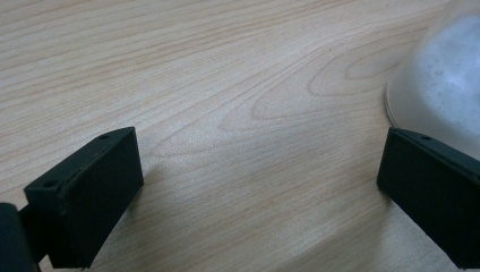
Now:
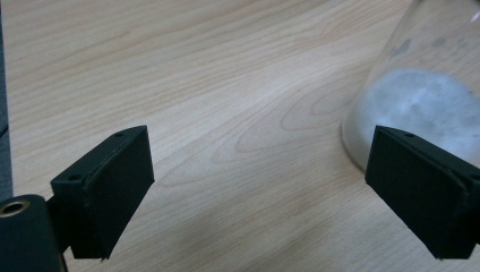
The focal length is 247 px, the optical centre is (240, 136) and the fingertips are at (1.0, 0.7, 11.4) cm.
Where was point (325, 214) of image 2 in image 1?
[367, 201]
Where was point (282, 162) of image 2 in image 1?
[310, 134]
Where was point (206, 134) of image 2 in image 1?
[214, 95]
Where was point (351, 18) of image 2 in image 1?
out of view
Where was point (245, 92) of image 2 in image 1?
[263, 49]
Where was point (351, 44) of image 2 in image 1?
[393, 1]
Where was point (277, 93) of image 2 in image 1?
[304, 52]
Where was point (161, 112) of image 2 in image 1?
[158, 67]
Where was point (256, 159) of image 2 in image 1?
[277, 128]
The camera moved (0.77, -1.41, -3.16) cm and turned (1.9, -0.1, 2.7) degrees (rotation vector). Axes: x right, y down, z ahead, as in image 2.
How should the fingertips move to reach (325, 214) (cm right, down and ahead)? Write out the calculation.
Same point in image 1: (367, 201)
Lens distortion: small
With the camera's turn undone = (367, 201) rotated by (-1.9, 0.1, -2.7) degrees = (372, 204)
Parallax in x = 372 - 325 = 47 px
Pixels from centre = 372 - 240 = 132 px
Depth = (focal length * move right - pixels from centre * move ahead) / parallax = (247 * 0.77 - 132 * (-3.16)) / 47 = (190.19 - (-417.12)) / 47 = 607.31 / 47 = 12.9 cm
Right of the camera = (x - centre x) * depth / focal length = (325 - 240) * 12.9 / 247 = 4.4 cm
Down from the camera = (y - centre y) * depth / focal length = (214 - 136) * 12.9 / 247 = 4.1 cm
From the fingertips = (right, down, depth) - fingertips = (4.4, 4.1, 12.9) - (1.0, 0.7, 11.4) = (3.4, 3.4, 1.5) cm
Would the fingertips close on that exact spot? no
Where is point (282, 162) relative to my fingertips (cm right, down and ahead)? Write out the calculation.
Same point in image 1: (310, 134)
Lens distortion: small
With the camera's turn undone = (310, 134) rotated by (-1.9, 0.1, -2.7) degrees = (310, 139)
Parallax in x = 310 - 282 = 28 px
Pixels from centre = 310 - 240 = 70 px
Depth = (focal length * move right - pixels from centre * move ahead) / parallax = (247 * 0.77 - 70 * (-3.16)) / 28 = (190.19 - (-221.2)) / 28 = 411.39 / 28 = 14.7 cm
Right of the camera = (x - centre x) * depth / focal length = (282 - 240) * 14.7 / 247 = 2.5 cm
Down from the camera = (y - centre y) * depth / focal length = (162 - 136) * 14.7 / 247 = 1.5 cm
From the fingertips = (right, down, depth) - fingertips = (2.5, 1.5, 14.7) - (1.0, 0.7, 11.4) = (1.5, 0.8, 3.3) cm
Would the fingertips close on that exact spot? no
